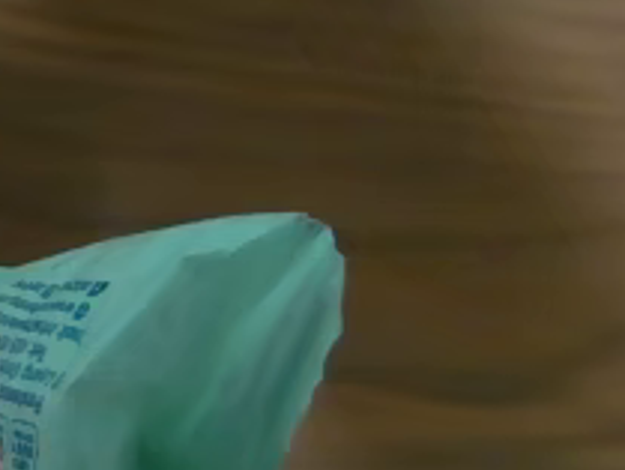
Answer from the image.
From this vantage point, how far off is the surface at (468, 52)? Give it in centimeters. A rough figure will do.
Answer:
25 centimeters
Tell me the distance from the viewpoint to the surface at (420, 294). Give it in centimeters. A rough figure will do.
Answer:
24 centimeters
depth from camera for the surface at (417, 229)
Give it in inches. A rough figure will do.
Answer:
9 inches
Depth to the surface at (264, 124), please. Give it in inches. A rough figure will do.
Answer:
9 inches
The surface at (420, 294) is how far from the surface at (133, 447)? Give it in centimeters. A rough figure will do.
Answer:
17 centimeters
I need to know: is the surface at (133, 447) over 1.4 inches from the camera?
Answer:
yes
